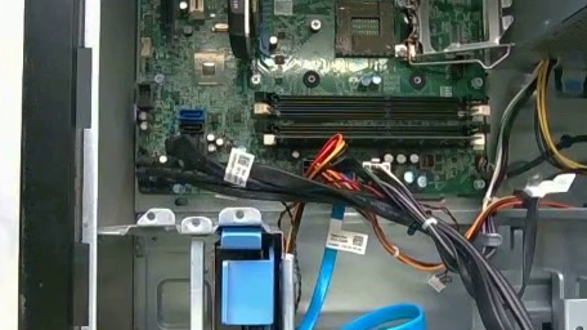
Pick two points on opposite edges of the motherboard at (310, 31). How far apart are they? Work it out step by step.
Actual size: about 24.3 cm
Opposite edges: (139, 28), (492, 36)
Size in pixels = sqrt((492 - 139)^2 + (36 - 28)^2) = 353 px
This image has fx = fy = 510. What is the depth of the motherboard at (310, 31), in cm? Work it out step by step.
Depth = focal length * actual size / size in pixels = 510 * 24.3 / 353 = 35.1 cm
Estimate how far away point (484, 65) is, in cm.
34.4
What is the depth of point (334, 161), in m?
0.292
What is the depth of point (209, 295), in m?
0.217
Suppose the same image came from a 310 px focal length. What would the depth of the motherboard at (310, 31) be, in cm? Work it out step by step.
Depth = focal length * actual size / size in pixels = 310 * 24.3 / 353 = 21.3 cm
